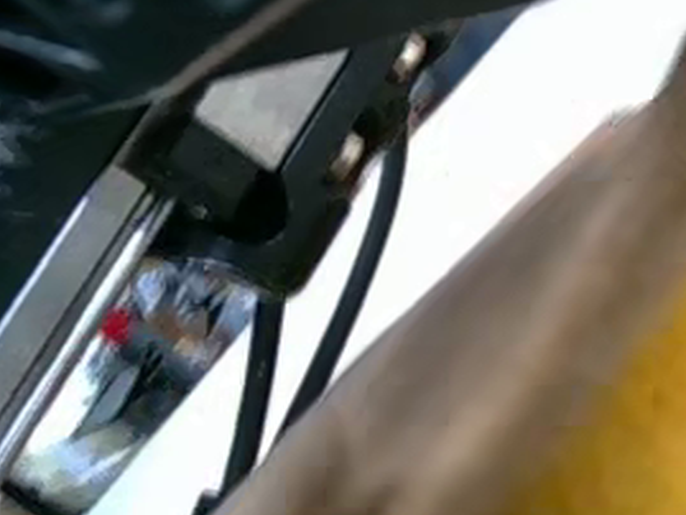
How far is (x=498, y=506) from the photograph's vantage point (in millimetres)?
74

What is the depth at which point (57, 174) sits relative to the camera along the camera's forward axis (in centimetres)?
16.3

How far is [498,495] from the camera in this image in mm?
74

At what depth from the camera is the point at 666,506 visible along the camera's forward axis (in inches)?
2.77

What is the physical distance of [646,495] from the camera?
2.80 inches

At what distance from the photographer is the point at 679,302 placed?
0.077 m

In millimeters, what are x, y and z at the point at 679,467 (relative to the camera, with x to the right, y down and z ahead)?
(25, 16, 72)

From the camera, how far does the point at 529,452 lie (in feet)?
0.249

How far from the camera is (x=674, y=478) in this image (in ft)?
0.234

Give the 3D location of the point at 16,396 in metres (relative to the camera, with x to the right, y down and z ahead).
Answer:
(-0.051, 0.022, 0.171)

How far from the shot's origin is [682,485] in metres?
0.071
